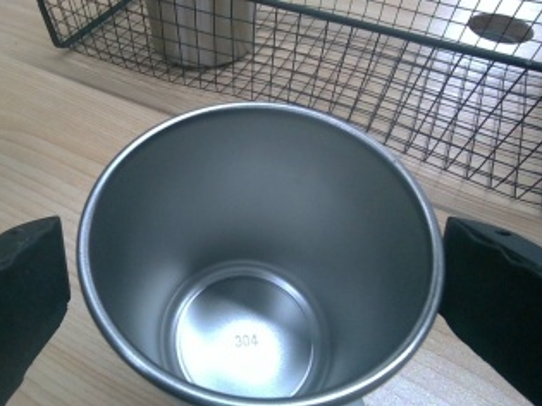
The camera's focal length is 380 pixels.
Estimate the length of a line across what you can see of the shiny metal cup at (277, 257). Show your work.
Real span ≈ 7.6 cm
Opposite edges: (78, 257), (441, 257)
Span in pixels = 441 - 78 = 363 px
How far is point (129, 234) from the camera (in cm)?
12.0
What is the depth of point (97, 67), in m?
0.30
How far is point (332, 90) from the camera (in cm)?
27.6
